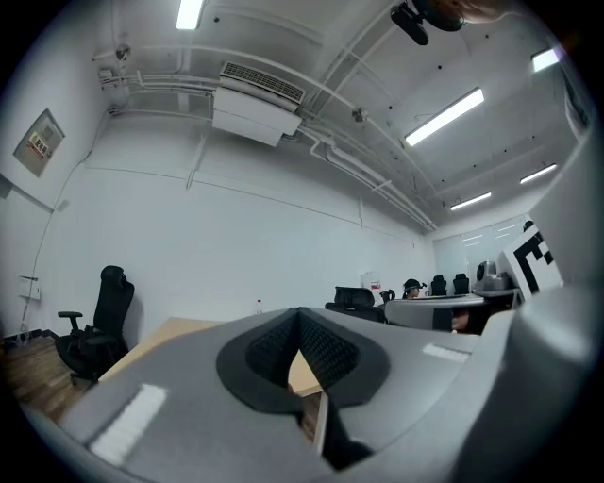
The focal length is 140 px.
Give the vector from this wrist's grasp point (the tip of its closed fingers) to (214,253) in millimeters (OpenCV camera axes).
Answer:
(-823, 83, 1136)

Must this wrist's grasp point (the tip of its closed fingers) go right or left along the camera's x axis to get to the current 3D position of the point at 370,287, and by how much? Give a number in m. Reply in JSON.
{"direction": "right", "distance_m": 1.039}

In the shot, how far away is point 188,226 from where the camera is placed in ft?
3.824

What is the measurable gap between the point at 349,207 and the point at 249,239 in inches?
71.17

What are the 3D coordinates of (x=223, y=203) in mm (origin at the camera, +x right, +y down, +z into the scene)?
(-815, -385, 1390)

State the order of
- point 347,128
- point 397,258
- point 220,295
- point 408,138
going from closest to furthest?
point 220,295 → point 408,138 → point 347,128 → point 397,258

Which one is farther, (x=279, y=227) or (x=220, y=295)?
(x=279, y=227)

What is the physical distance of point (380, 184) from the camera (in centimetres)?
223.7

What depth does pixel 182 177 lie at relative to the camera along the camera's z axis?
1203 mm

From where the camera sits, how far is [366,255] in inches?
91.73

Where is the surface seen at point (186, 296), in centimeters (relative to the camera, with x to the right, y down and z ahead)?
(-101.5, 51.8, 102.7)

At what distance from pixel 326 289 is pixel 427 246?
16.266 ft

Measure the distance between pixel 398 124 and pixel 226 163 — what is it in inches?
115.61

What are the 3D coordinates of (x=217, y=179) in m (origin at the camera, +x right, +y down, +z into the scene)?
(-0.923, -0.672, 1.405)

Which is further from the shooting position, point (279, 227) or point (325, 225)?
point (325, 225)

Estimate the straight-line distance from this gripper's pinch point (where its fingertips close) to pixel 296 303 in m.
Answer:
1.577

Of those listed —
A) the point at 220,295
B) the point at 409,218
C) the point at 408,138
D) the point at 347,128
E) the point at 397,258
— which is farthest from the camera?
the point at 409,218

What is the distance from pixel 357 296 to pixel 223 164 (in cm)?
198.6

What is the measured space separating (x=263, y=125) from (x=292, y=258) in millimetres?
1611

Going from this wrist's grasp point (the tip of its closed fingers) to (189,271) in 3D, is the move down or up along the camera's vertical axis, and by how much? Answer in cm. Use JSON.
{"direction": "down", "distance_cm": 24.0}

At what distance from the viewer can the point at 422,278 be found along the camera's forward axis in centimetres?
360.4

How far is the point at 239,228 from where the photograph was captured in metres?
1.419

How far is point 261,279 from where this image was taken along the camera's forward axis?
4.641ft

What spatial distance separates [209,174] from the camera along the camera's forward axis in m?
1.369

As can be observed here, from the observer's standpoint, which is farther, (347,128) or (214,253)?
(347,128)

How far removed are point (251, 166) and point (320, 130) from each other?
102.6cm

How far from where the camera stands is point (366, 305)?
0.977 m
